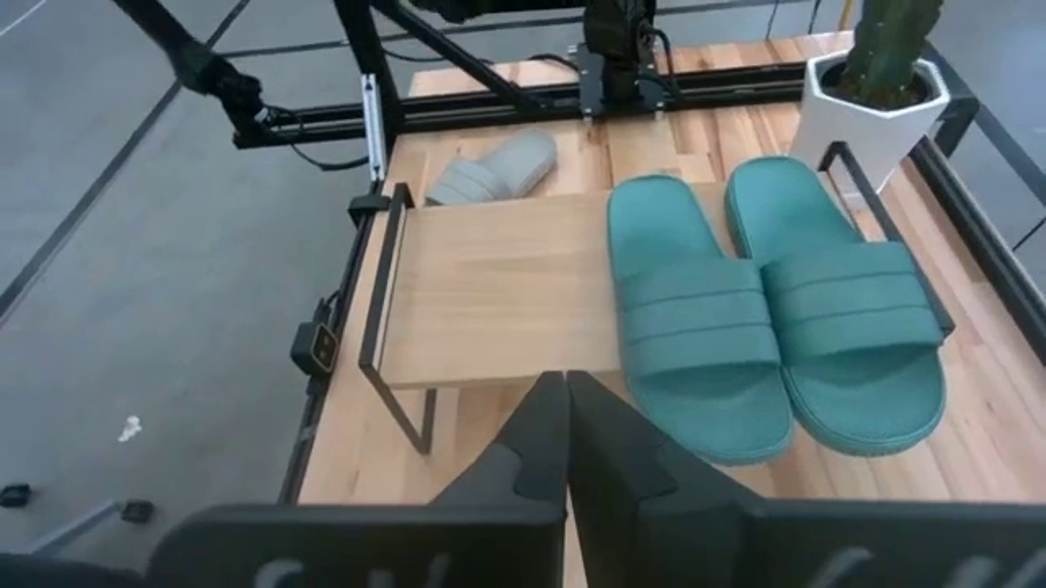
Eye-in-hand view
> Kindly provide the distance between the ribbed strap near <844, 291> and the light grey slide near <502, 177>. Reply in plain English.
Just about 459 millimetres.
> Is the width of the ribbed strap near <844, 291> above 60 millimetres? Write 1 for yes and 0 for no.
1
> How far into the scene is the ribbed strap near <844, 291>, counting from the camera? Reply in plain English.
Around 342 millimetres.
